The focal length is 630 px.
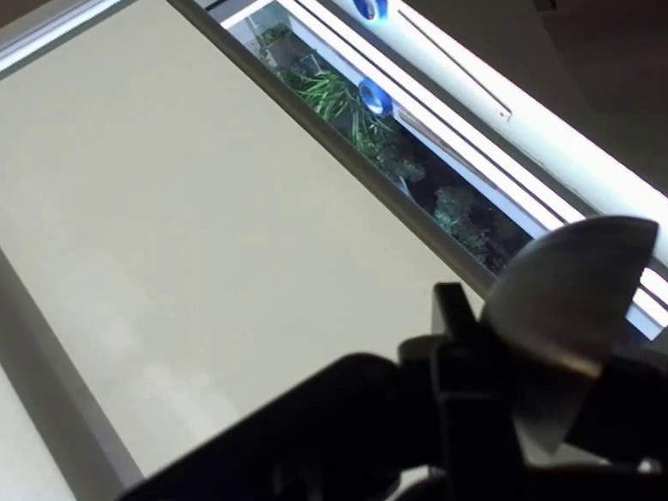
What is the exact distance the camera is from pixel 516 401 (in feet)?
0.410

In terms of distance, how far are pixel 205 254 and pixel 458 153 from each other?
552 mm

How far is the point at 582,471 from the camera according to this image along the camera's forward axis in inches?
3.72

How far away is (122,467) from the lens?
3.067 ft

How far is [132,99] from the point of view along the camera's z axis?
1249 millimetres

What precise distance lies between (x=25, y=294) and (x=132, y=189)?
0.251 metres

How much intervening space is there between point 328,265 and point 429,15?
48.1cm

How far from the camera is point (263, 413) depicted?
10.8 centimetres

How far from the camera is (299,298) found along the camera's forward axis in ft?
3.318

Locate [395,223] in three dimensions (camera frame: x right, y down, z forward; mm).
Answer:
(103, -45, 1054)

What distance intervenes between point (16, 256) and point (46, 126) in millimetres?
277

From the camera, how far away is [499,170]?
1.213 metres

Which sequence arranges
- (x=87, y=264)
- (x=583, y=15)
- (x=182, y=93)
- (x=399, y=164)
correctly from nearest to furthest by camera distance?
(x=583, y=15) < (x=87, y=264) < (x=182, y=93) < (x=399, y=164)

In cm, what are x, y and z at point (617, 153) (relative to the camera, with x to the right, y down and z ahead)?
(30.5, -10.4, 67.0)

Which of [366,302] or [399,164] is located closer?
[366,302]

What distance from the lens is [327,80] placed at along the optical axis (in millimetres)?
1560

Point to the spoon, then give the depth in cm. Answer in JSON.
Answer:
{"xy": [574, 293], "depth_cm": 13.2}

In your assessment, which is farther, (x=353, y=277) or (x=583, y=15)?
(x=353, y=277)
